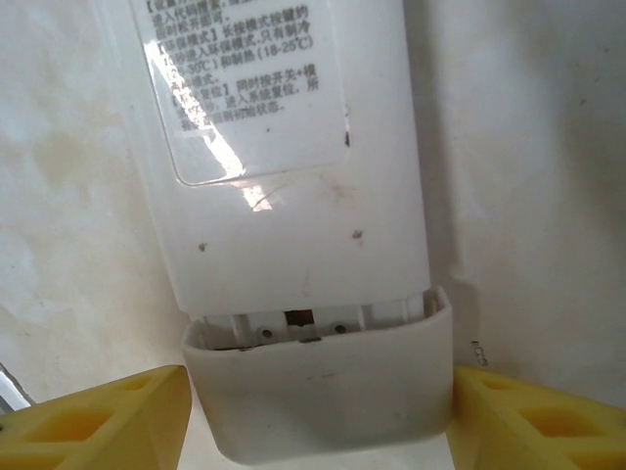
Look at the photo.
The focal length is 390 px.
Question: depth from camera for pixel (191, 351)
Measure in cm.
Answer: approximately 7.8 centimetres

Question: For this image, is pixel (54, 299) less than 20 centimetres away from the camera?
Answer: yes

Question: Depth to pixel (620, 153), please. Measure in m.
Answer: approximately 0.072 metres

